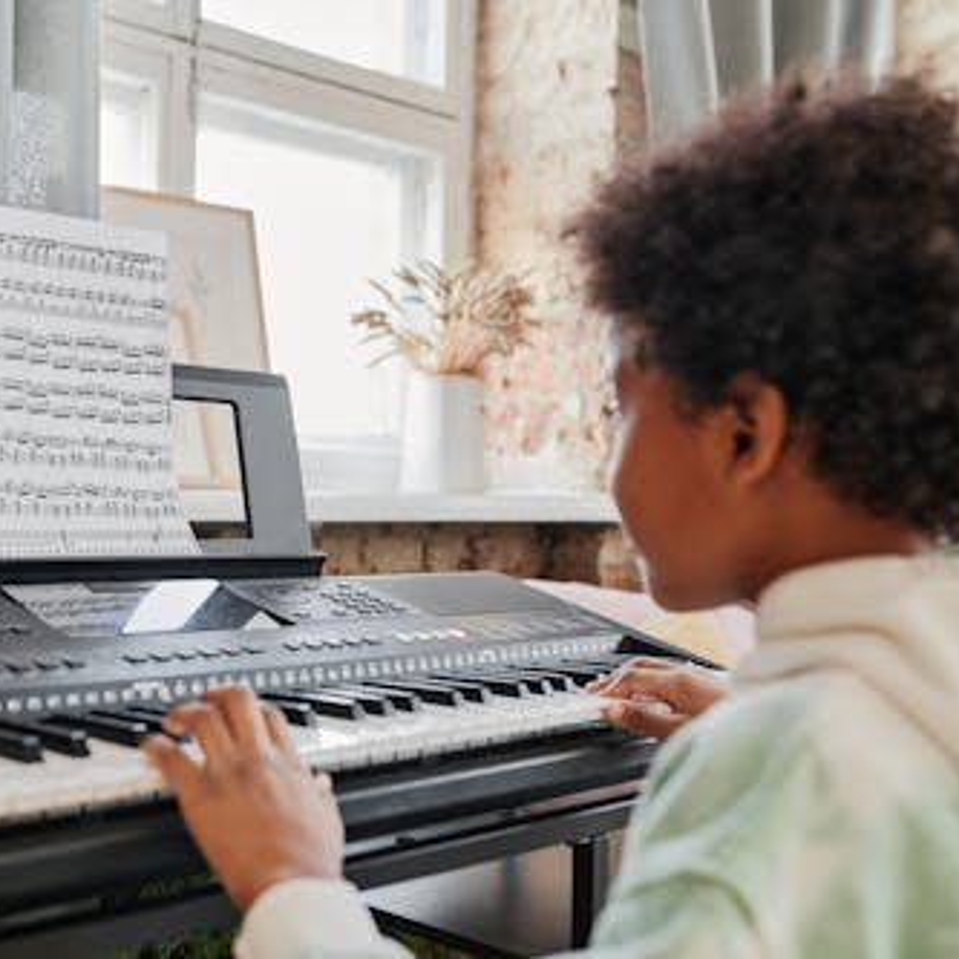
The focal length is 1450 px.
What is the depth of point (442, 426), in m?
2.502
